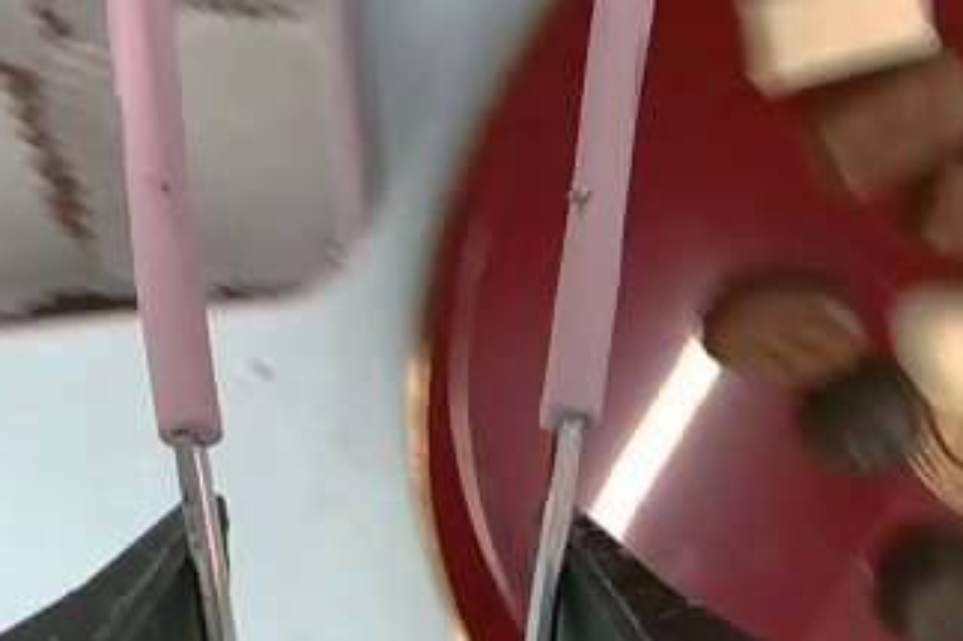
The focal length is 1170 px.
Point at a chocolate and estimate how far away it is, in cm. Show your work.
Pixel: (886, 129)
Opposite edges: (878, 75), (915, 176)
Size in pixels = √((915 - 878)² + (176 - 75)²) = 108 px
Real size ≈ 2.3 cm
Depth = focal length × real size / size in pixels = 1170 × 2.3 / 108 = 24.9 cm
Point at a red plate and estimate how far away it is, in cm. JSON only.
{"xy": [767, 538], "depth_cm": 29.1}
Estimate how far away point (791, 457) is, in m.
0.285
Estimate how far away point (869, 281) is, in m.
0.273
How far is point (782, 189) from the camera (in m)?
0.269
